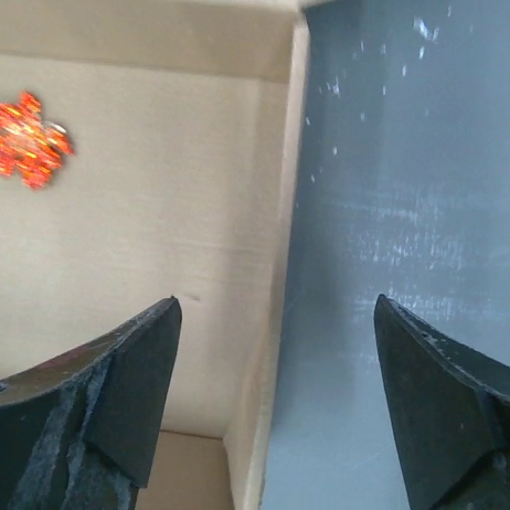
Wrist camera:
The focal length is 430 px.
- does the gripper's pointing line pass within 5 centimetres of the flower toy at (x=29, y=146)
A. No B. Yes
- A
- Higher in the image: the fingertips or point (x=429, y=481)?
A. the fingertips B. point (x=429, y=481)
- A
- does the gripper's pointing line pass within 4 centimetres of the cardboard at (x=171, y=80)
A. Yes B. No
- B
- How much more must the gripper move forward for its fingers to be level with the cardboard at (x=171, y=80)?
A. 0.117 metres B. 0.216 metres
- A
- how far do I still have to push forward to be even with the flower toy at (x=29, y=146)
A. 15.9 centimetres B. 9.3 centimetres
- B
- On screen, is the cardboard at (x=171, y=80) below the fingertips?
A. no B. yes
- A
